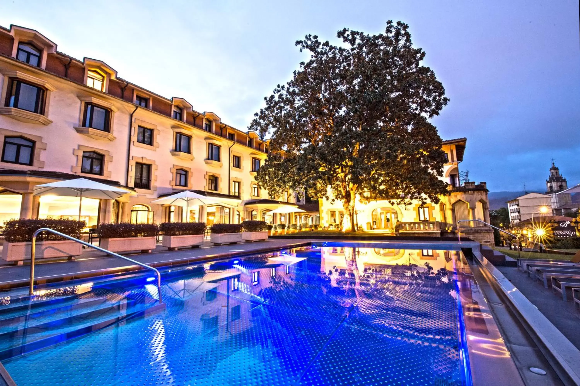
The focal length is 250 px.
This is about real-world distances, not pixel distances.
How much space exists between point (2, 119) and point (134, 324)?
15.5 meters

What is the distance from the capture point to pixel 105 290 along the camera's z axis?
5199 millimetres

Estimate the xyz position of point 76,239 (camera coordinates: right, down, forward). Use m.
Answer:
(-3.33, 0.73, 3.86)

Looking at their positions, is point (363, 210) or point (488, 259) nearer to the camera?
point (488, 259)

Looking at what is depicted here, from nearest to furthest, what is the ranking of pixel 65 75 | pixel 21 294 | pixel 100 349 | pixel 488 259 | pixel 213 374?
pixel 213 374, pixel 100 349, pixel 21 294, pixel 488 259, pixel 65 75

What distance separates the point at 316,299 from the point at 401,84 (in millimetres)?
14210

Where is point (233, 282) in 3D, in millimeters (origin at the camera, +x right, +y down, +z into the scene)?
(-1391, 2195, 6090)

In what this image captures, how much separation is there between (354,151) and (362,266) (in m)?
9.64

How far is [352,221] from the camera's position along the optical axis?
17.3 meters

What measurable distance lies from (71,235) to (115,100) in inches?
466

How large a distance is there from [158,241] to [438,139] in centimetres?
1877

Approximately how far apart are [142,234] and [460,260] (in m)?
11.9

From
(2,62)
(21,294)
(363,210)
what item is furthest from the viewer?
(363,210)

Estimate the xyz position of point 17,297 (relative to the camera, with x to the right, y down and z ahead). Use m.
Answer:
(-4.83, 1.86, 4.39)

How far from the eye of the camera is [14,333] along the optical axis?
127 inches

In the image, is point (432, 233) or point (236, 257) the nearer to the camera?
point (236, 257)

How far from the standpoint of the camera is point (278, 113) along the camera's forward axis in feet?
57.9

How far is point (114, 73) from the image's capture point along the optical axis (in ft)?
52.7

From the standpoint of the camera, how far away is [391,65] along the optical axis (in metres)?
15.4

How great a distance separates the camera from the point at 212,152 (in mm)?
22469

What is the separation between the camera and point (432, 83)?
15.4 metres

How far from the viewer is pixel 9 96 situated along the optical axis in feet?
40.5
